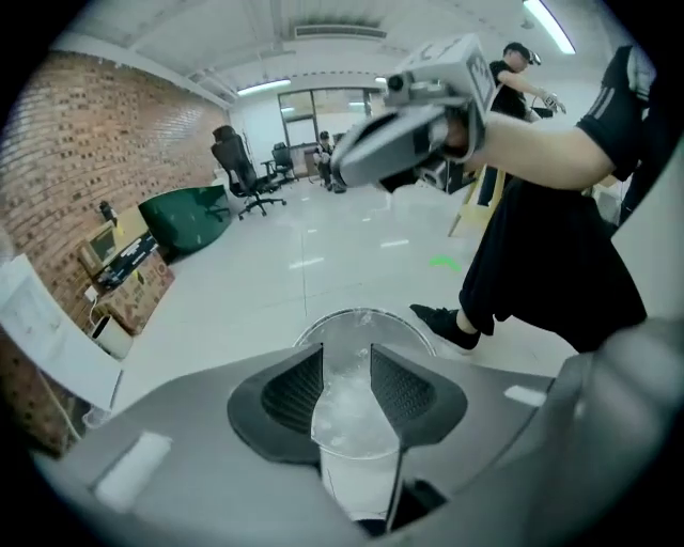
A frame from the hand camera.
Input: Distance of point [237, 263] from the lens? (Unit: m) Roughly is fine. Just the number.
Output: 1.1
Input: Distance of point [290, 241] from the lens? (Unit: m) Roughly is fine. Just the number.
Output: 1.2
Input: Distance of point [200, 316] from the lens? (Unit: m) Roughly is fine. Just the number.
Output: 0.7
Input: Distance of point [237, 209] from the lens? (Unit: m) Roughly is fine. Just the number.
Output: 2.0
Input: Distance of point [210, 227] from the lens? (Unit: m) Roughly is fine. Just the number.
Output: 1.4
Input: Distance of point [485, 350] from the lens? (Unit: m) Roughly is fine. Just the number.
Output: 0.4
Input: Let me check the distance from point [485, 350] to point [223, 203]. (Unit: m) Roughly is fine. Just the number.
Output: 2.6
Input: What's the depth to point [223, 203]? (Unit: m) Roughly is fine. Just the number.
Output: 1.7
